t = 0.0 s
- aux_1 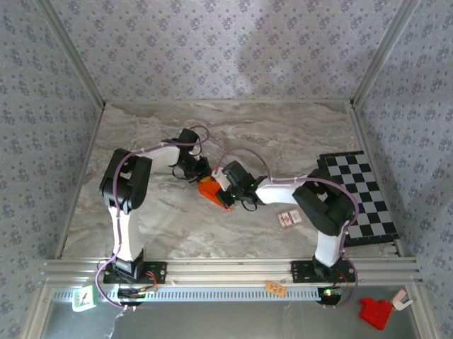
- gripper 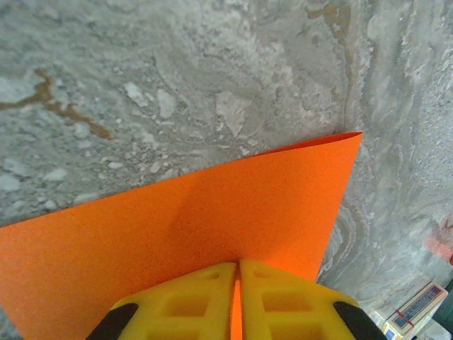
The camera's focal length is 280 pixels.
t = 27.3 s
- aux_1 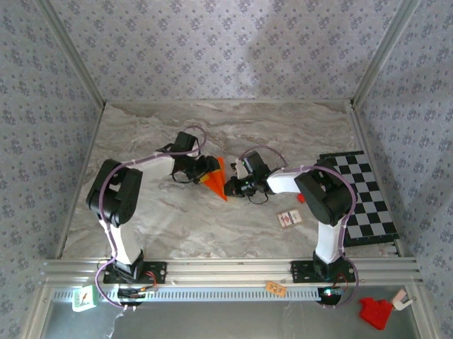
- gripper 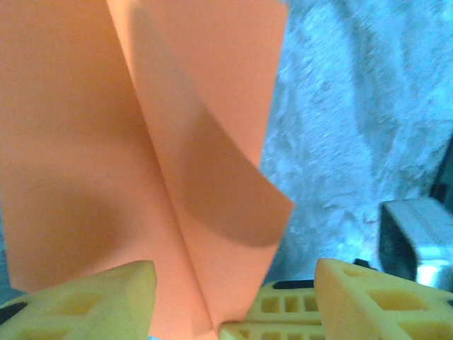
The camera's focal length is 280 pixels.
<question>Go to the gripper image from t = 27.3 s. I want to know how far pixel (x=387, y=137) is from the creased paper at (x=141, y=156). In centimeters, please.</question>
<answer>21.2 centimeters</answer>
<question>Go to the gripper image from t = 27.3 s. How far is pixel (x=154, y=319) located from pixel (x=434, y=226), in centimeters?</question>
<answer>12.7 centimeters</answer>
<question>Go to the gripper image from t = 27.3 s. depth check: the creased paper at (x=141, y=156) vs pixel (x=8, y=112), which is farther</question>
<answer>the creased paper at (x=141, y=156)</answer>
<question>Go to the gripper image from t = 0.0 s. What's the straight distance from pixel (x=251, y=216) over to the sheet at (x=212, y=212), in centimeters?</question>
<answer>1.4 centimeters</answer>
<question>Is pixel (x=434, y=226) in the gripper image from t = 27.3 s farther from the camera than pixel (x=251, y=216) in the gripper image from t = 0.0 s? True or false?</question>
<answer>true</answer>
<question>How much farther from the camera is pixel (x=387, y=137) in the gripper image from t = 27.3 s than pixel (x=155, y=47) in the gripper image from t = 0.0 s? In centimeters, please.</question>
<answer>18.3 centimeters</answer>
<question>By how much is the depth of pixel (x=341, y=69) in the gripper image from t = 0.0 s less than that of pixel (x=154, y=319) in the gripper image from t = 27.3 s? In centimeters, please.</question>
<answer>5.1 centimeters</answer>
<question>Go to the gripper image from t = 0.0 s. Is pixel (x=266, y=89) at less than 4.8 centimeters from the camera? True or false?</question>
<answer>false</answer>
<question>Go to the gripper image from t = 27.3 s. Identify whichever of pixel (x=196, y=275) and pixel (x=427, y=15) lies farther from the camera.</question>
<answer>pixel (x=427, y=15)</answer>
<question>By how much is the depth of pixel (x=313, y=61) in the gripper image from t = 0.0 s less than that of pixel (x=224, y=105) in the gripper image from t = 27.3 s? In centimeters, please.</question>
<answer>4.4 centimeters</answer>
